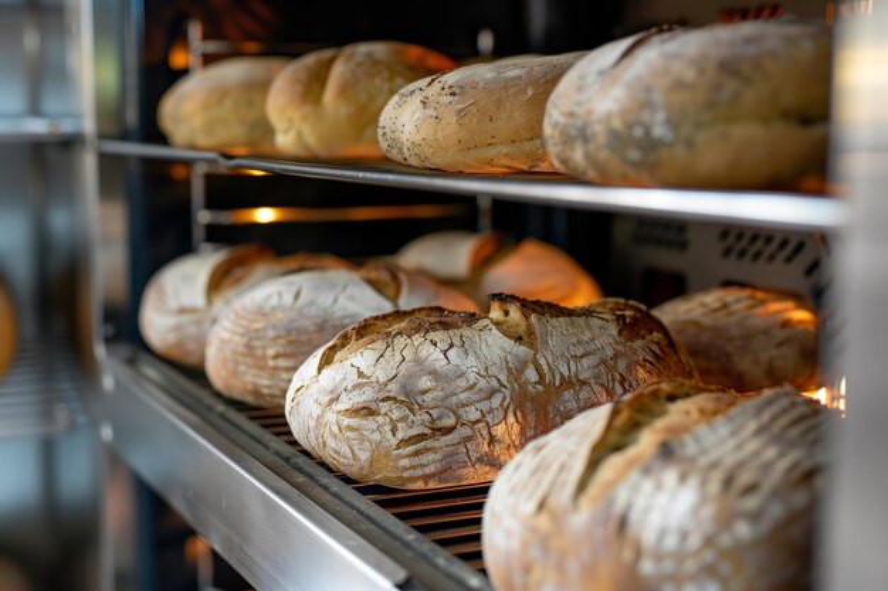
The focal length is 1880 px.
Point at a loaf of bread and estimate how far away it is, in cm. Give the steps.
Position in the image: (468, 386)
Edges: (290, 425), (670, 340)
Apparent span = √((670 − 290)² + (425 − 340)²) = 389 px
Actual span ≈ 23.0 cm
Distance = focal length × actual span ÷ apparent span = 1880 × 23.0 ÷ 389 = 111.2 cm
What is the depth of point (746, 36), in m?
0.855
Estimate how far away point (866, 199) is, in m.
0.698
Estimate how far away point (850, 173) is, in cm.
70.3
